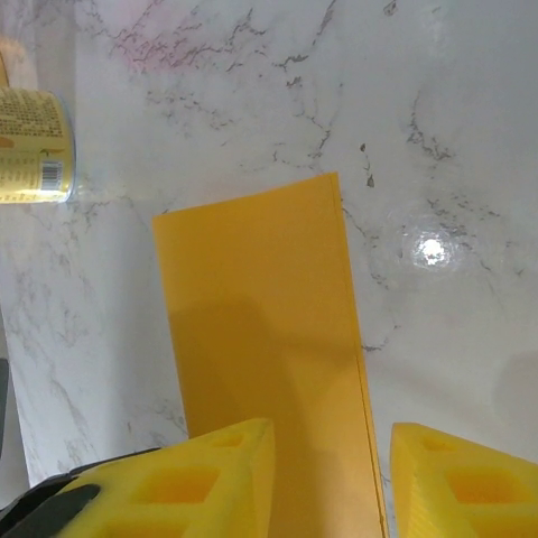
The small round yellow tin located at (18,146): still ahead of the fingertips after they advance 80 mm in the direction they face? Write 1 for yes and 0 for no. 1
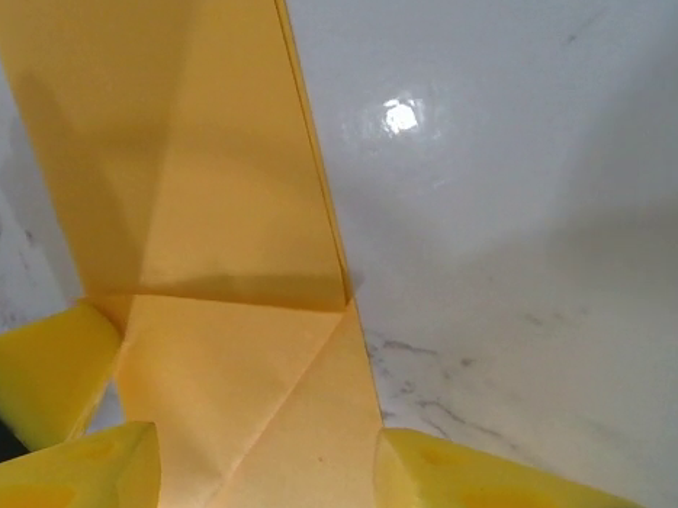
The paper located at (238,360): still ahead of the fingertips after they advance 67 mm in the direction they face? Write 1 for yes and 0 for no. 0
